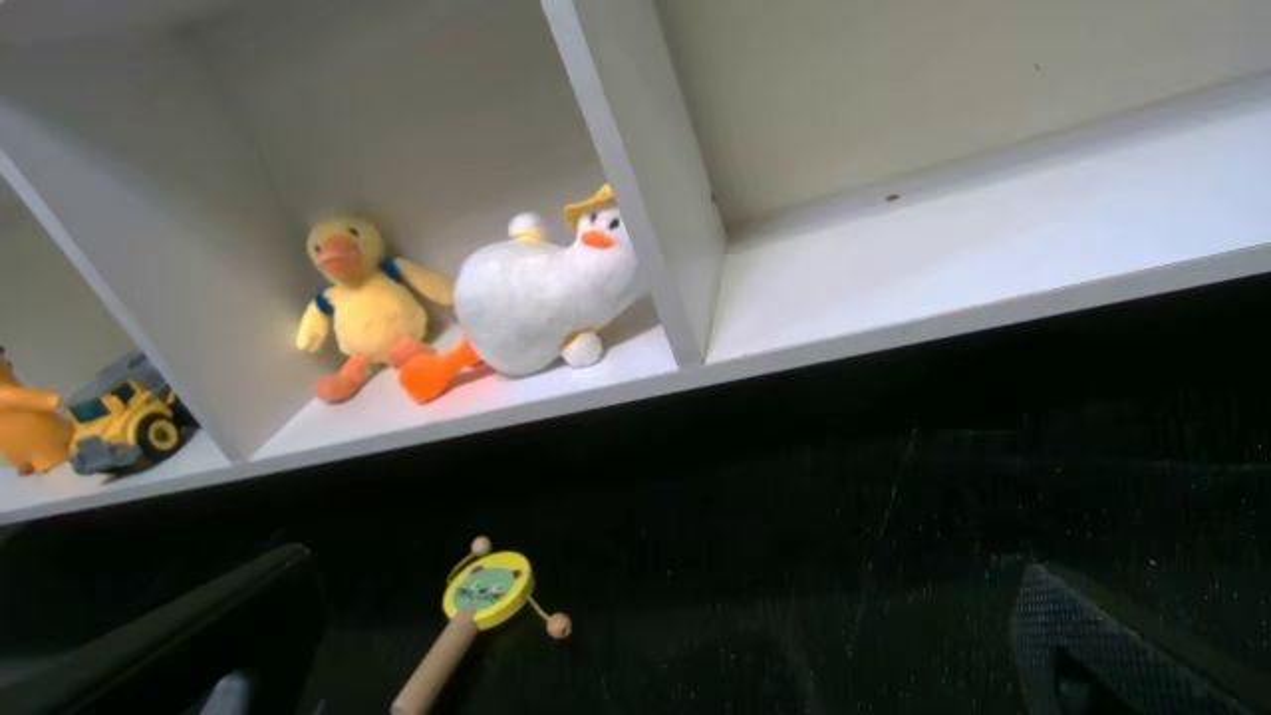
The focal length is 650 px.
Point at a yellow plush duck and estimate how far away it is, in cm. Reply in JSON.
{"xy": [368, 304], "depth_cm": 46.0}
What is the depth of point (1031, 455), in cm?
31.3
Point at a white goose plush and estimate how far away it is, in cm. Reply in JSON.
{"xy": [545, 290], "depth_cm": 34.4}
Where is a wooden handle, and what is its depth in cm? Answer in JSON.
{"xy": [439, 664], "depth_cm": 31.4}
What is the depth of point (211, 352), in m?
0.418
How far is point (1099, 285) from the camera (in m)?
0.263
